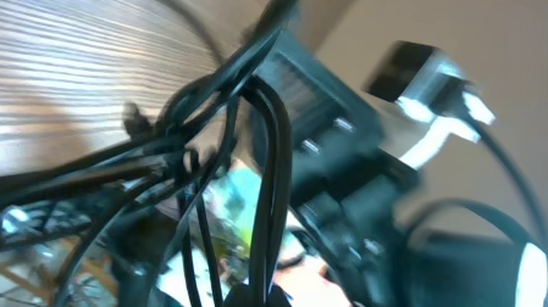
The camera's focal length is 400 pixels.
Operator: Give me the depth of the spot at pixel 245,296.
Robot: 3.2in
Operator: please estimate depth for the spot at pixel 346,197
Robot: 8.2in
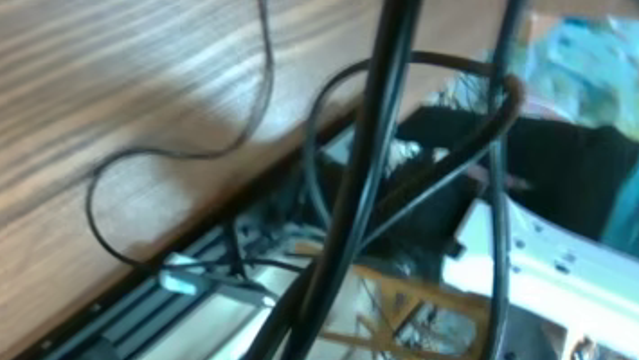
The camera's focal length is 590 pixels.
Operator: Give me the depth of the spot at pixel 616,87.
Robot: 93.2in
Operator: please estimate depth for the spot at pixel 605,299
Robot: 15.1in
